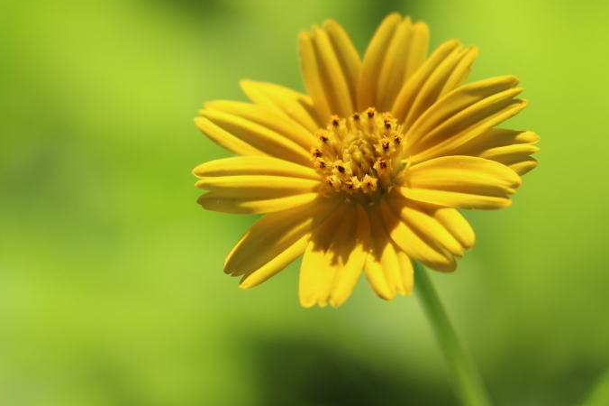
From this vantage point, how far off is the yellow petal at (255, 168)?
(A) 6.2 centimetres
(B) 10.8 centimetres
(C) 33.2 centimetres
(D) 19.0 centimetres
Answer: (A) 6.2 centimetres
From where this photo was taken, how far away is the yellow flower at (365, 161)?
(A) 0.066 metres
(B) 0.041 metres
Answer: (A) 0.066 metres
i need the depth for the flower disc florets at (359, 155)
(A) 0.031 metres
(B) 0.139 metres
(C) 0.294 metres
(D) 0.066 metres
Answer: (D) 0.066 metres
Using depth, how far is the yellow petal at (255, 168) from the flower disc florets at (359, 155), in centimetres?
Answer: 0.8 centimetres
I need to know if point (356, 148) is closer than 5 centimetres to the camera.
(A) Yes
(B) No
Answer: (B) No
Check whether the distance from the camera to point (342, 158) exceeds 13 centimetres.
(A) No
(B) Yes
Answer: (A) No
